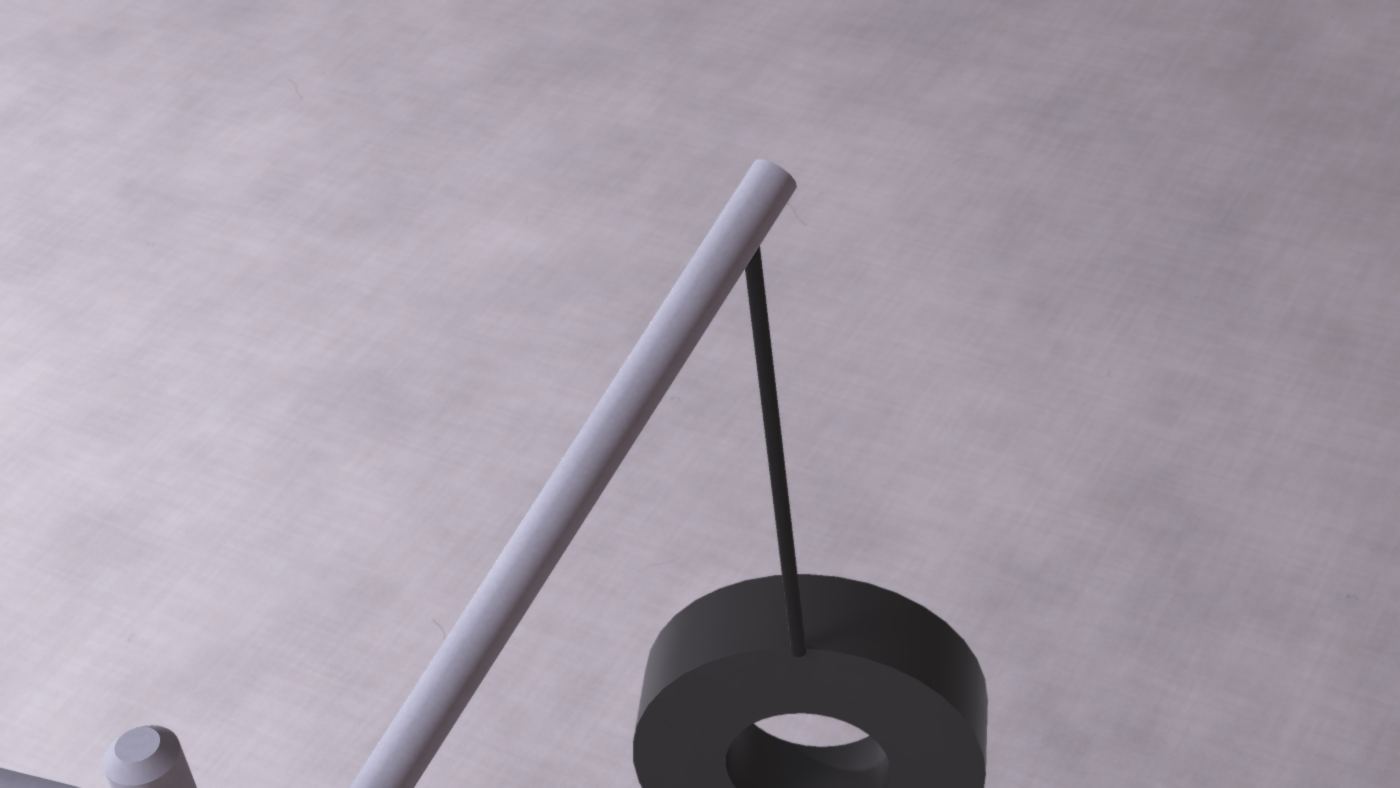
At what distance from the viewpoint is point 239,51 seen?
3.507 feet

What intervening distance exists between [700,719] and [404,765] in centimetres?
12.1

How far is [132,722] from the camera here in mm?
763

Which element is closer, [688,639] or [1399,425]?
[688,639]

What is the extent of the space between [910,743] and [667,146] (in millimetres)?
557

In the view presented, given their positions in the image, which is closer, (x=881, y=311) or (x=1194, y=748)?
(x=1194, y=748)

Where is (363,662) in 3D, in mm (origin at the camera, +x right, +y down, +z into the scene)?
(-110, 88, 772)

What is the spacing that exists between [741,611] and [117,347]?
1.731 feet

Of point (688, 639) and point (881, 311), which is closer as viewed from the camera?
point (688, 639)

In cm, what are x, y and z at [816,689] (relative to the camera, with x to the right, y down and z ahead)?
(2.2, 5.5, 44.0)

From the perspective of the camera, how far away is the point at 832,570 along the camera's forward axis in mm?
781

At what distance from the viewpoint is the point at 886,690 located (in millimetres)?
438

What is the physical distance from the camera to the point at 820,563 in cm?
78.4

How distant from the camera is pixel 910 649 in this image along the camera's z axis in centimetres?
44.0

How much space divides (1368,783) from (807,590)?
314 mm

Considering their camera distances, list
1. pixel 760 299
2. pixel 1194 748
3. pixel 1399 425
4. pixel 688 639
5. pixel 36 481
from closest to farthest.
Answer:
pixel 760 299
pixel 688 639
pixel 1194 748
pixel 1399 425
pixel 36 481

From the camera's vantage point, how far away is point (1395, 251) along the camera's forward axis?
87.4cm

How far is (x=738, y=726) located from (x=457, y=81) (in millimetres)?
625

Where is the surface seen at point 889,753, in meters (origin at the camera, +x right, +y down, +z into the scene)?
(0.036, 0.069, 0.450)

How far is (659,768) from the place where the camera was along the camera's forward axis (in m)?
0.46

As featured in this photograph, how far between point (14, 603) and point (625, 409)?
514 millimetres

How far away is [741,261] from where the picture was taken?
0.36 m

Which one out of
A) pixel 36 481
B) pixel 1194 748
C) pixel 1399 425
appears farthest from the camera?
pixel 36 481
